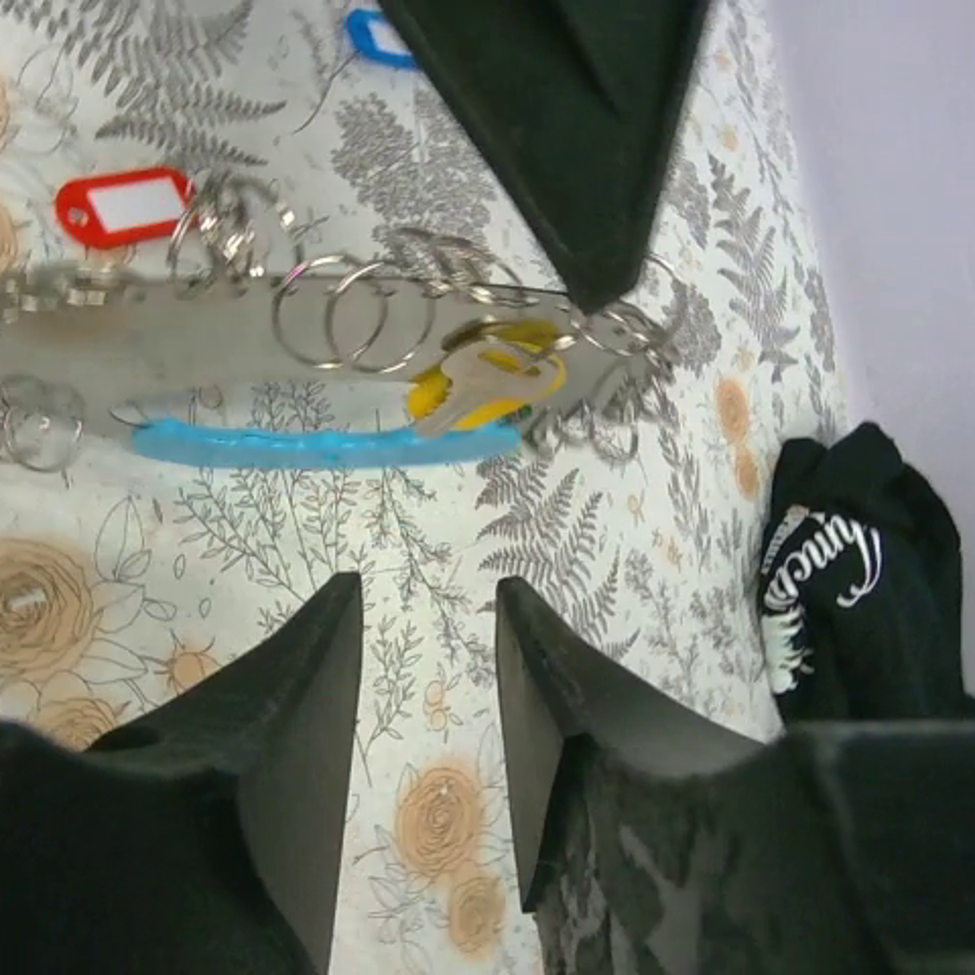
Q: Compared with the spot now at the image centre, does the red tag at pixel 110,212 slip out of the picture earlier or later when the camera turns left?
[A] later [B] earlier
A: A
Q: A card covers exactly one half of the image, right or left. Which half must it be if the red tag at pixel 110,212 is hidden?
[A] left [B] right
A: A
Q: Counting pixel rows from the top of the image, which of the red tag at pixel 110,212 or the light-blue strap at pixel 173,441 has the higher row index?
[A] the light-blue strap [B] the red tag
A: A
